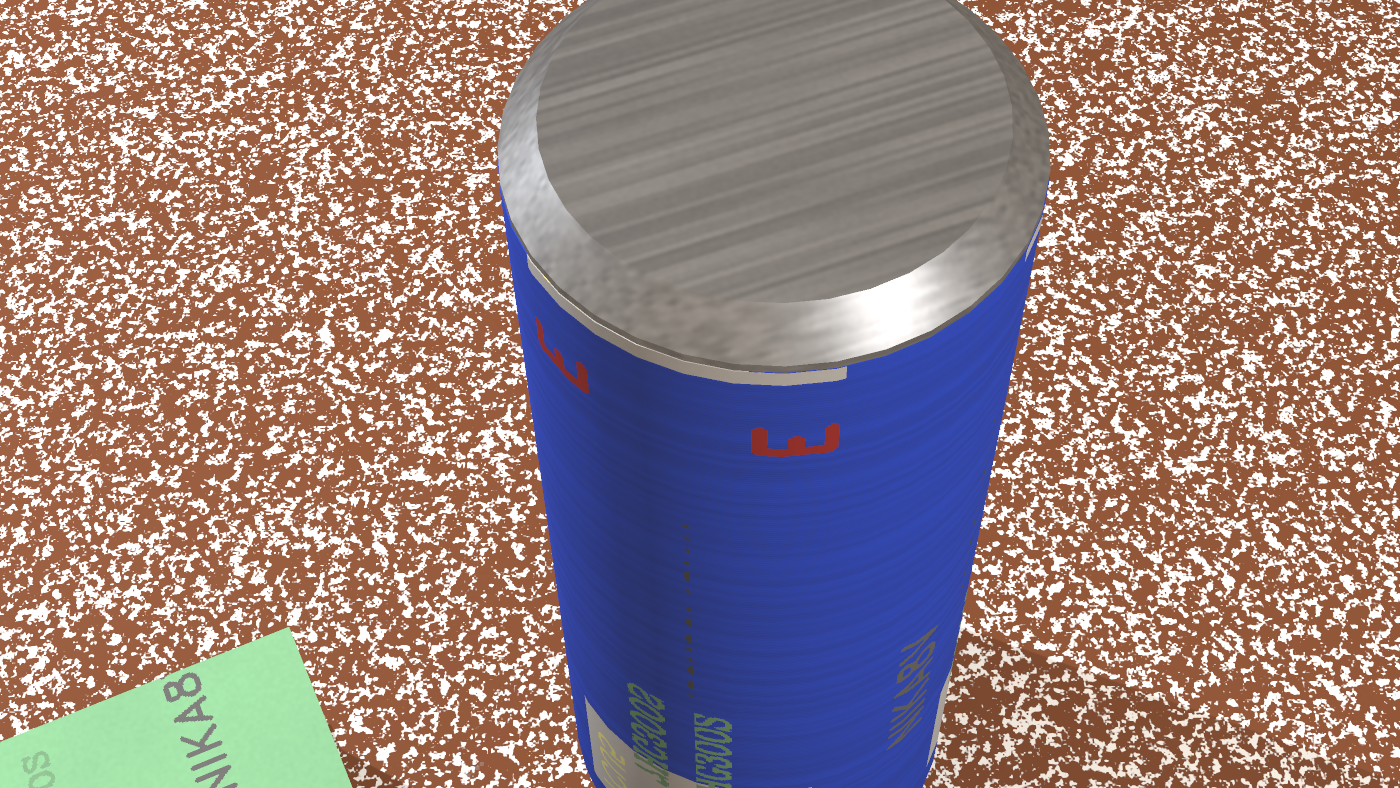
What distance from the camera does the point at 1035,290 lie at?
0.35 m

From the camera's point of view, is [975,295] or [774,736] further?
[774,736]

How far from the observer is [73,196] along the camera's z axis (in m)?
0.36

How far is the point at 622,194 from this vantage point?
188mm

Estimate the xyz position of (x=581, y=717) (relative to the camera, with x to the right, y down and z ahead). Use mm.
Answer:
(-16, 44, 279)

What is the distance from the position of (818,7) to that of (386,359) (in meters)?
0.16

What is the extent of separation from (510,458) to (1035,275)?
0.313 feet

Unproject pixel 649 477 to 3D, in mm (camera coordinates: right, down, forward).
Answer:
(-5, 8, 203)

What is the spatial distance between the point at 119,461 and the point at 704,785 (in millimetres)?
124

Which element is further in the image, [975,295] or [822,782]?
[822,782]

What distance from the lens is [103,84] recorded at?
378 mm

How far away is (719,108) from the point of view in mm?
194

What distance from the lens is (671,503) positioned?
205mm

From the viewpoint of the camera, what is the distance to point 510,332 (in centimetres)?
34.5

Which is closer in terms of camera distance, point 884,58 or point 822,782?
point 884,58

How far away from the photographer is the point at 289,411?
0.34m

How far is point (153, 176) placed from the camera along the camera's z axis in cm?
36.5

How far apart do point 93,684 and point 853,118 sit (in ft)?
0.56

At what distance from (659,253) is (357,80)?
20.8 cm

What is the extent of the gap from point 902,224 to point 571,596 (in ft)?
0.26

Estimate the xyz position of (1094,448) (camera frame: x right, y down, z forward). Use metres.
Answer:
(0.064, 0.009, 0.331)
